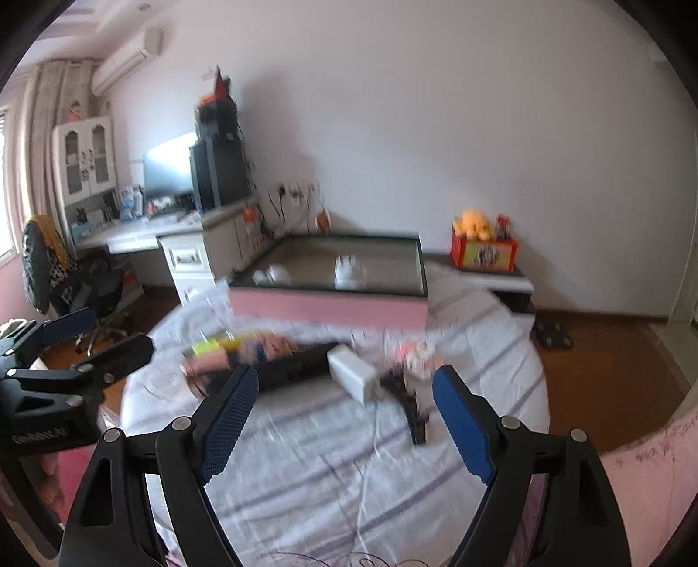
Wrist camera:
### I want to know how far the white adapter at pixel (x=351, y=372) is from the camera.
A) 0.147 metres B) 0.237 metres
B

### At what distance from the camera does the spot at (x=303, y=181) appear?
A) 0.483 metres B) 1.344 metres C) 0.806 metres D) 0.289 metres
B

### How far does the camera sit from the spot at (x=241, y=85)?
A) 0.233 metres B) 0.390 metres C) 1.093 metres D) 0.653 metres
C

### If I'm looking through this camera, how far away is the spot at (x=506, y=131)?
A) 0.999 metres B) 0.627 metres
A

